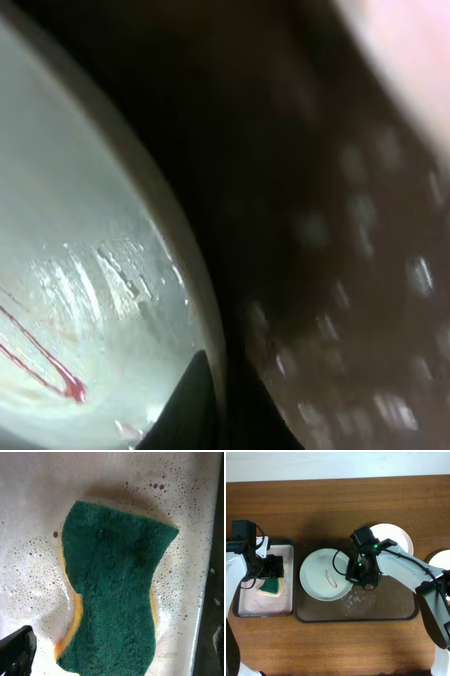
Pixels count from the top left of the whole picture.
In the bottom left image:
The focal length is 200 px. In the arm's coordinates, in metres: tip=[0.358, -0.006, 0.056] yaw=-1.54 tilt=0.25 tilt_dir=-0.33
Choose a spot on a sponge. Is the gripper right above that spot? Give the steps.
Sponge: at (114, 589)
Going straight down, the gripper lands at: (120, 607)
Offset right in the picture ≈ -0.004 m
Offset up in the picture ≈ 0.012 m
Picture right, in the arm's axes = (cos(yaw), sin(yaw)) = (cos(-1.54), sin(-1.54)) = (0.031, -1.000)
Picture up, in the arm's axes = (-sin(yaw), cos(yaw)) = (1.000, 0.031)
Move = offset right * picture right + offset up * picture up = -0.004 * (0.031, -1.000) + 0.012 * (1.000, 0.031) = (0.012, 0.004) m
Goal = tip + move = (0.358, -0.006) + (0.012, 0.004) = (0.370, -0.002) m
Length of the move = sqrt(0.012^2 + 0.004^2) = 0.013 m
Lined up (within 0.02 m)? 0.013 < 0.02, so yes
